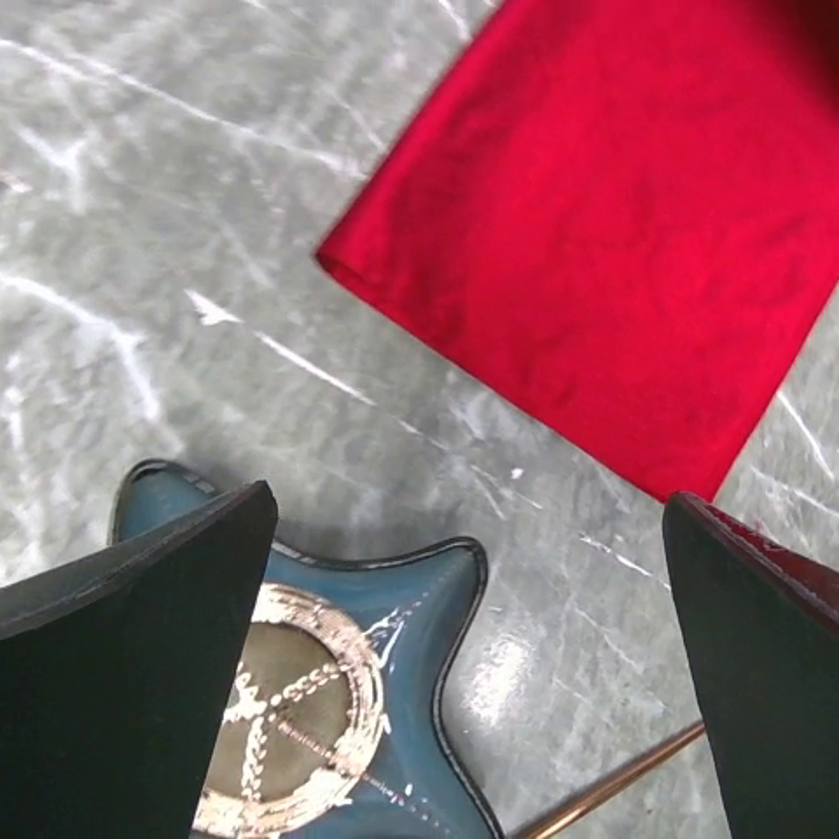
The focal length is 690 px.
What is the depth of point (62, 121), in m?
0.311
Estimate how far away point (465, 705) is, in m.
0.318
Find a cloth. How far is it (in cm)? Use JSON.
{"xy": [624, 205], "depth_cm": 35.7}
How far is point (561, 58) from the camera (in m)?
0.357
